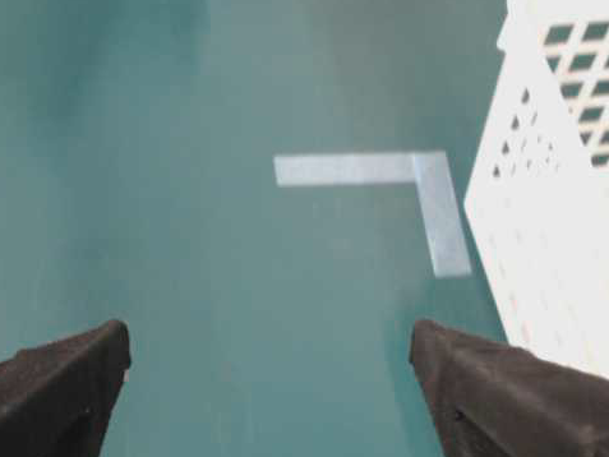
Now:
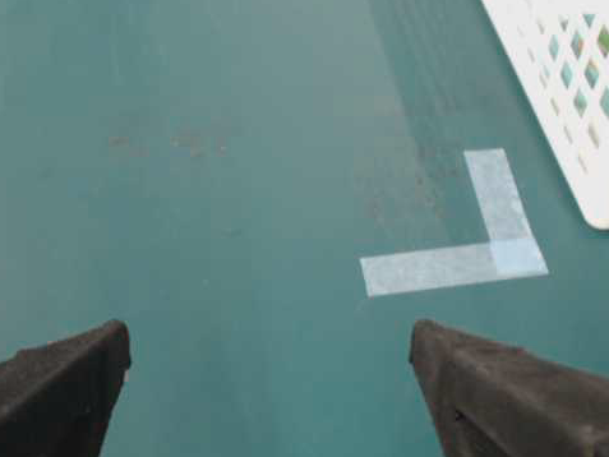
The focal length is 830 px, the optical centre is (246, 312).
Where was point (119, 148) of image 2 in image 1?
out of view
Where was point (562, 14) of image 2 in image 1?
out of view
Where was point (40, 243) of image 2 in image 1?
out of view
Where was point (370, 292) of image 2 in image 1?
out of view
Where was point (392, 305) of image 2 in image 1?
out of view
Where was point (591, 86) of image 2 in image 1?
out of view
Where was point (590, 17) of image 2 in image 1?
out of view
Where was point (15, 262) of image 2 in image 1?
out of view
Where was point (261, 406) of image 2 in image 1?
out of view
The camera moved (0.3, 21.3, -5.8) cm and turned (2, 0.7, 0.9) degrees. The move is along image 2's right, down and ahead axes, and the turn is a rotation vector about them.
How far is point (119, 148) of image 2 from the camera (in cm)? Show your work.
Same point in image 1: out of view, so can't triangulate
Depth by eye ≈ 35.3 cm
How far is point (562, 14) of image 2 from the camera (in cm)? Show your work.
Same point in image 1: out of view, so can't triangulate
Depth by eye ≈ 32.8 cm
